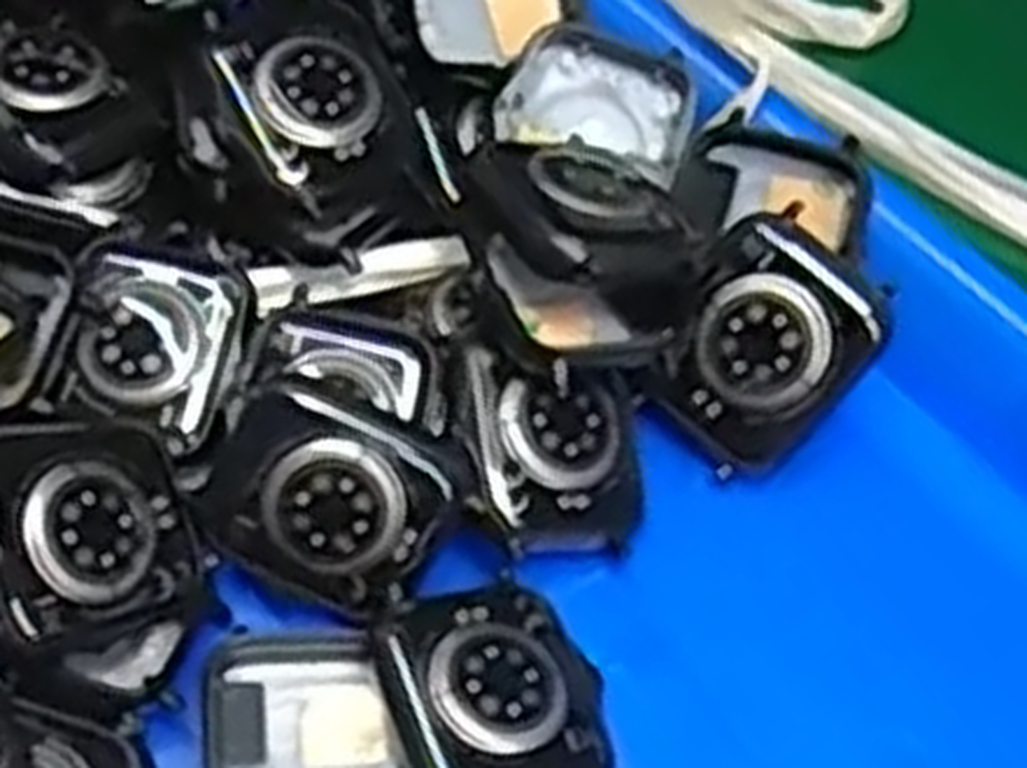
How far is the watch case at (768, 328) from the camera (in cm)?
34.4
